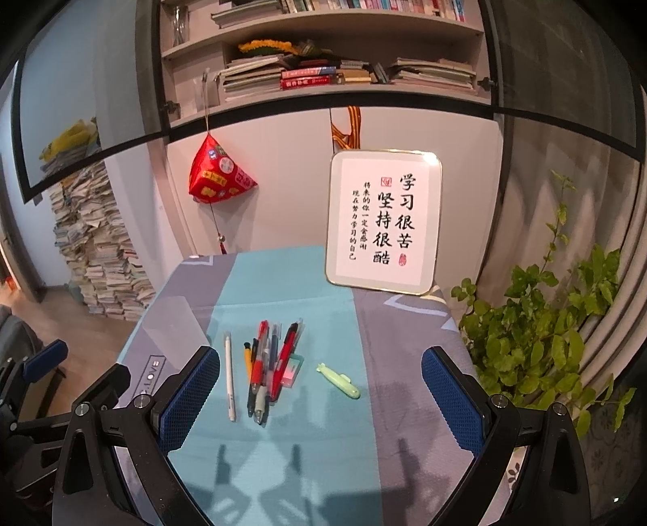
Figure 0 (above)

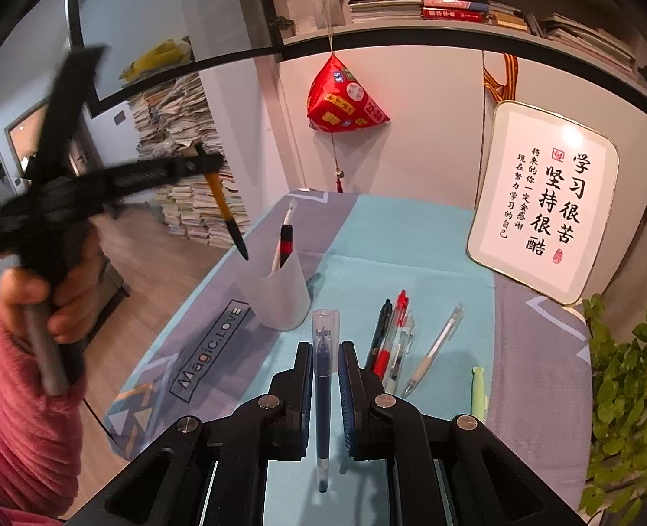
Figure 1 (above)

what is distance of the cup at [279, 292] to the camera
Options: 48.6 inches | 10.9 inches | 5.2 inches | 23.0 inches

10.9 inches

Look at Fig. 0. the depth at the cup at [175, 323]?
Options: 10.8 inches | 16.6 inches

10.8 inches

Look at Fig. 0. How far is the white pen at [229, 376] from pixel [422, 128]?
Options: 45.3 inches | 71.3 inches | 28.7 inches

28.7 inches

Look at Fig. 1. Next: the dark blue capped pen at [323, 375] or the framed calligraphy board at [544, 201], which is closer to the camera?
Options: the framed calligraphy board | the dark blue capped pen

the dark blue capped pen

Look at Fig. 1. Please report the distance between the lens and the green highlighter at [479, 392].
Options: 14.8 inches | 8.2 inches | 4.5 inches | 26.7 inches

8.2 inches

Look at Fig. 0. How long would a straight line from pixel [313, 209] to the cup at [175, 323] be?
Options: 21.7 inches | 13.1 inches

21.7 inches

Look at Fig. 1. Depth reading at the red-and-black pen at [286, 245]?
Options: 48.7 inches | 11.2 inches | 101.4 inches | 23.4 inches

11.2 inches

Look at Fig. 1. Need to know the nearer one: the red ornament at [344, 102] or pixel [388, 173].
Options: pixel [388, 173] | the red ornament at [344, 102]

the red ornament at [344, 102]

